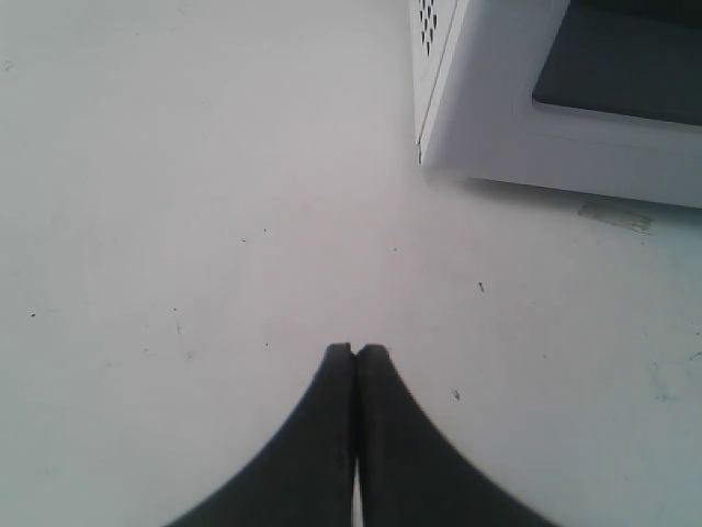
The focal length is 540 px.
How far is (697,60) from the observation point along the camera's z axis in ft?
1.013

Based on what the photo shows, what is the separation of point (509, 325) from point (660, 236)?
0.518 feet

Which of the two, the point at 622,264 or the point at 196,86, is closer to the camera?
the point at 622,264

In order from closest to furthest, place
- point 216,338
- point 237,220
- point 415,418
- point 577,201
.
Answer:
point 415,418, point 216,338, point 237,220, point 577,201

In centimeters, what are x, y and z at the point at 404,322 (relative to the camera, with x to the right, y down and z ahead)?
(2.9, 4.4, 28.5)

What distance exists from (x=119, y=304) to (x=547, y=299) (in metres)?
0.232

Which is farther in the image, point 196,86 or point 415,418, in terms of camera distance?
point 196,86

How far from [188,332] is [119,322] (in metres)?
0.033

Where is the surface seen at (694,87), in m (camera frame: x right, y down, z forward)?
(0.203, -0.089, 0.321)

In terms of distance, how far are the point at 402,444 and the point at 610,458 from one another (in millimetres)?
211

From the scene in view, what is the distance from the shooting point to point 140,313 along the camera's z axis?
26.5 centimetres

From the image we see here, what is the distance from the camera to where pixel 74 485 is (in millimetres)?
204

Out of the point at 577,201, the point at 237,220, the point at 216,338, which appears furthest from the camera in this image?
the point at 577,201

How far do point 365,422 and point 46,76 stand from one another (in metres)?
0.424

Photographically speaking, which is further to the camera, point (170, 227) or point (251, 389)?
point (170, 227)

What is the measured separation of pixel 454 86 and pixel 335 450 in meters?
0.259

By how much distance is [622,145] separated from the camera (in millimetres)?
337

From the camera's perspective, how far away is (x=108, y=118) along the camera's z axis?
382 mm

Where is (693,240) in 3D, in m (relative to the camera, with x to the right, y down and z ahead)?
(0.237, 0.001, 0.375)

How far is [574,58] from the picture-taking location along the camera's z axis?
296 millimetres

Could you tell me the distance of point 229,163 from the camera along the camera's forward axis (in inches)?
14.36

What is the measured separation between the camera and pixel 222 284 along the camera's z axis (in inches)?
11.24

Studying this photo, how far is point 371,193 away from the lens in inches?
14.26
